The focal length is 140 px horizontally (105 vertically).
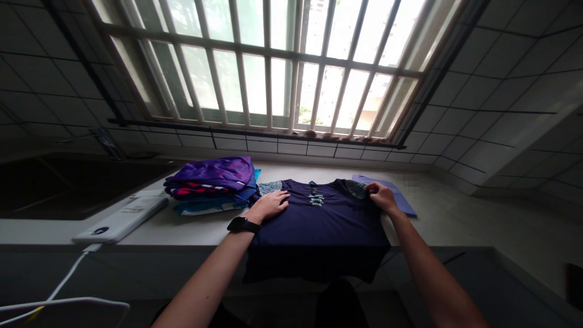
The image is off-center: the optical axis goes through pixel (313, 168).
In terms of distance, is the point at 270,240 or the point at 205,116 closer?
the point at 270,240

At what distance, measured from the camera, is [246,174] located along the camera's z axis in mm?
453

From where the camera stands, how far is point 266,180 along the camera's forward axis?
22.57 inches

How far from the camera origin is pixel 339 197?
0.52 m

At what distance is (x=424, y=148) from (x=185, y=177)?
1.04 metres

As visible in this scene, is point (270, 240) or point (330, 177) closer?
point (270, 240)

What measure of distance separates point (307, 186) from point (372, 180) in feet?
1.00

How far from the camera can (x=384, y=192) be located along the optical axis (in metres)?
0.42

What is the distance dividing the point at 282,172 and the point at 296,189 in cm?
15.0

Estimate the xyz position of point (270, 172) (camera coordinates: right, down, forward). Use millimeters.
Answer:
(-191, 25, 632)

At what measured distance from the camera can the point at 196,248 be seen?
0.34 m

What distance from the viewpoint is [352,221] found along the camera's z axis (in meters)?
0.42

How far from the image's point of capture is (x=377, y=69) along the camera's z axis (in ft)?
1.71

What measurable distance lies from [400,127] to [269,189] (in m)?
0.71

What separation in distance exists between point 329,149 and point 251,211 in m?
0.54

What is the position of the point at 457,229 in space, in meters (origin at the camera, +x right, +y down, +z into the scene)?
(0.455, 0.256, 0.451)

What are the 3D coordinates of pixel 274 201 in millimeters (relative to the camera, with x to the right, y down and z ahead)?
(-113, 129, 418)

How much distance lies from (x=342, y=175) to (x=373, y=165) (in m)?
0.25

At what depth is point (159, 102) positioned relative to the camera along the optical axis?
57.9cm

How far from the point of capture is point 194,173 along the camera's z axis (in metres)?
0.41
